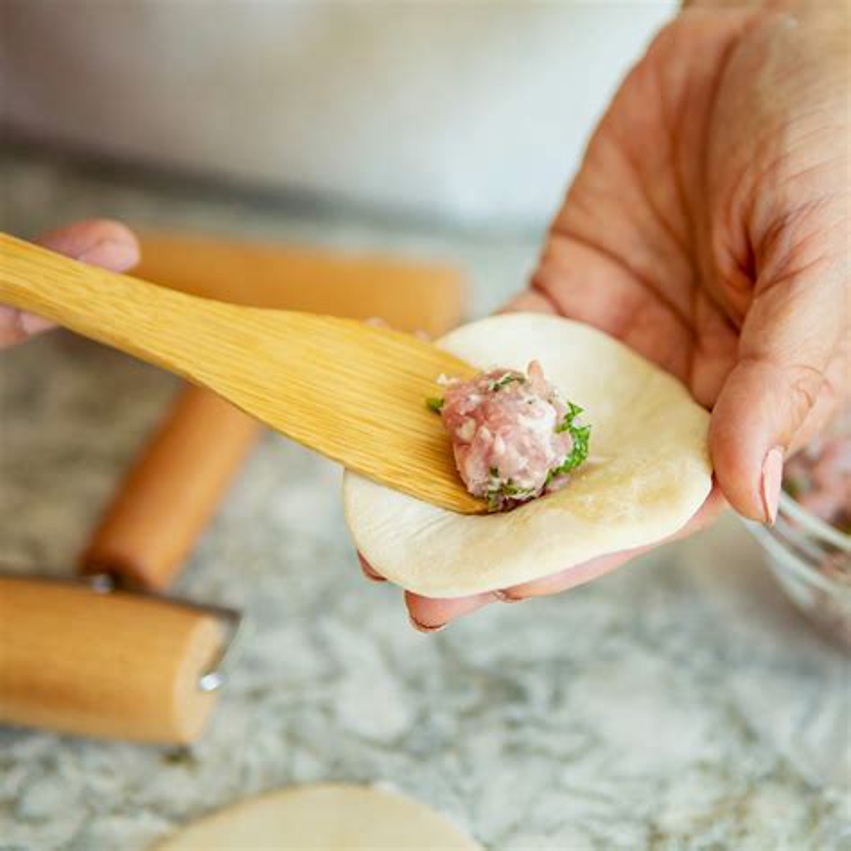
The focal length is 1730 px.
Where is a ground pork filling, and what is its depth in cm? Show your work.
Location: (512, 435)
Edge pixels: (444, 383), (566, 474)
Apparent size = √((566 - 444)² + (474 - 383)²) = 152 px
Actual size ≈ 3.5 cm
Distance = focal length × actual size / apparent size = 1730 × 3.5 / 152 = 39.8 cm
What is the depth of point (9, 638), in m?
0.439
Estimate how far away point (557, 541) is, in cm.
37.6
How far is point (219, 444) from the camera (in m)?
0.515
